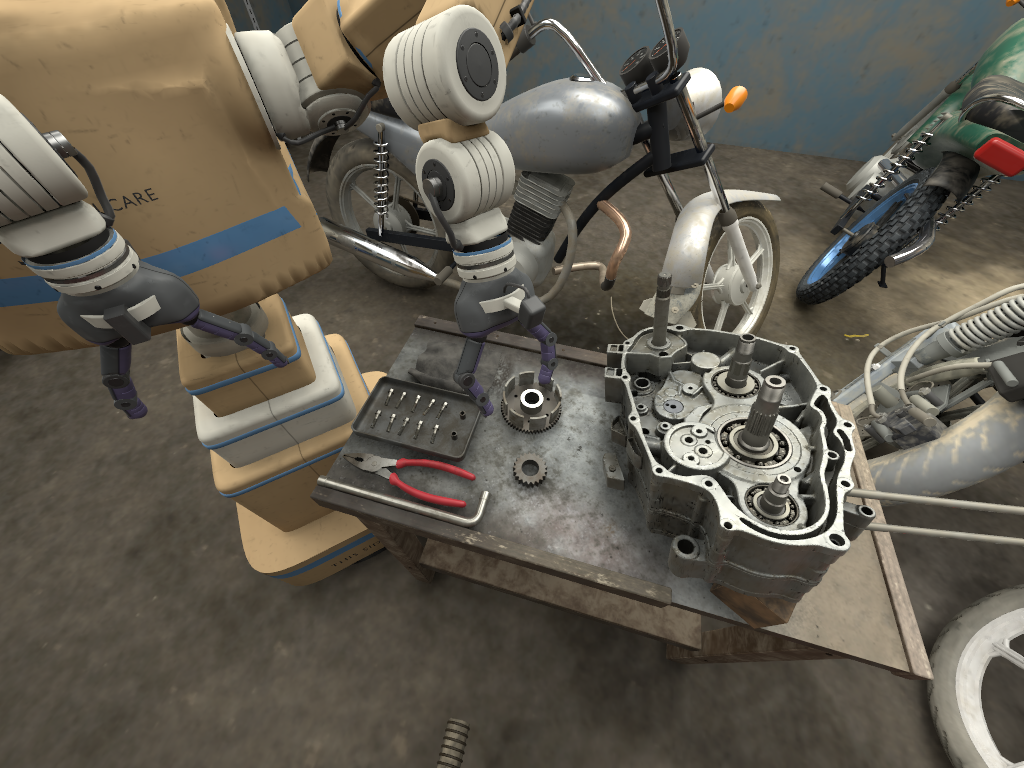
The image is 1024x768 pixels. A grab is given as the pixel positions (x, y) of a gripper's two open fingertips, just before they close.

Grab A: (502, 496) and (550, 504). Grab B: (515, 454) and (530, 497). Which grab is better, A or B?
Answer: B

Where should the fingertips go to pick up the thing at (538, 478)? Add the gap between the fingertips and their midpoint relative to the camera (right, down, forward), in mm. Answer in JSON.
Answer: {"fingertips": [[506, 469], [552, 476]], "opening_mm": 71, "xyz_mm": [27, 135, 583]}

